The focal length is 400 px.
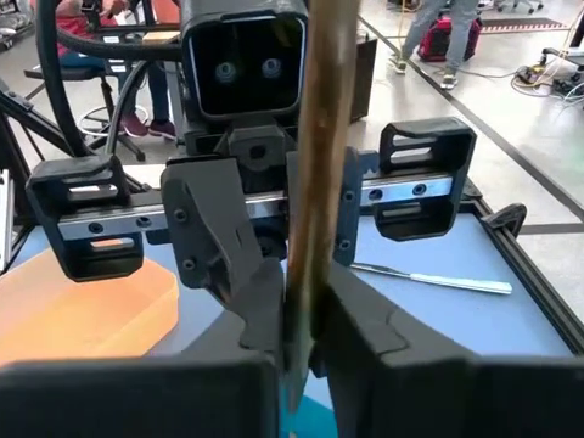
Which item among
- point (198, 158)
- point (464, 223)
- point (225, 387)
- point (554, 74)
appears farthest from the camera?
point (554, 74)

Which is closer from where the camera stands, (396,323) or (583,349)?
(396,323)

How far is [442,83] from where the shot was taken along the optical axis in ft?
12.229

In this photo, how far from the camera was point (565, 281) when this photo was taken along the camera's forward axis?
1.722 meters

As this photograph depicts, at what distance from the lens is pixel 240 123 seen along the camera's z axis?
16.7 centimetres

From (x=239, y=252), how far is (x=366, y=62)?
273.0 cm

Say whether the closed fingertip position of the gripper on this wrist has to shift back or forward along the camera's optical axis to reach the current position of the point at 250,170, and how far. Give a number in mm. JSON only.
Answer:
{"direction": "forward", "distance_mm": 60}

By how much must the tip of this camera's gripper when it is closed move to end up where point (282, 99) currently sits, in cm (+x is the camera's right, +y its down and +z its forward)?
(-0.5, -7.0, 6.2)

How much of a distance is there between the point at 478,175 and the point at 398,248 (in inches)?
81.79

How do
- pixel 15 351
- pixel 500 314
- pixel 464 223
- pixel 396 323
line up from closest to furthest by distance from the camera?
pixel 396 323
pixel 15 351
pixel 500 314
pixel 464 223

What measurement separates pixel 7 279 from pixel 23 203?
0.191 m

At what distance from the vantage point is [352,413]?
0.077 metres

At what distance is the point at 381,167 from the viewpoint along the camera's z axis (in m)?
0.181

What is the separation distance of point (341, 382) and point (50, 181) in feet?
0.435

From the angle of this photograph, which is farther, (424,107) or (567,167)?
(424,107)

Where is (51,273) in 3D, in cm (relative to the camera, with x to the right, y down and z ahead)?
(-31.4, 7.1, 49.2)

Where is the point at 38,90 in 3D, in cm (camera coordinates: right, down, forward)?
(-216.4, -109.7, 318.6)

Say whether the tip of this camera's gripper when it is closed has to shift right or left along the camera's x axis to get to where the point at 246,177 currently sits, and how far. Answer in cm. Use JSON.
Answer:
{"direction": "left", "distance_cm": 2.1}

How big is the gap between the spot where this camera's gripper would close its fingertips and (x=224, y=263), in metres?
0.051

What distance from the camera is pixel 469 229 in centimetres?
64.2

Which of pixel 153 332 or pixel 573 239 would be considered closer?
pixel 153 332

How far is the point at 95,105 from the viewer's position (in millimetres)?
2825

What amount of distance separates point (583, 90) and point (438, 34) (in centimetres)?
129.7

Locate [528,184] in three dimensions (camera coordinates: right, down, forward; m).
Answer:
(1.334, -0.197, 2.357)

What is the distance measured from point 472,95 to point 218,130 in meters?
3.797

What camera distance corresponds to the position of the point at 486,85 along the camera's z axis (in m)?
3.668

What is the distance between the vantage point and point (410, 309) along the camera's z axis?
1.676 ft
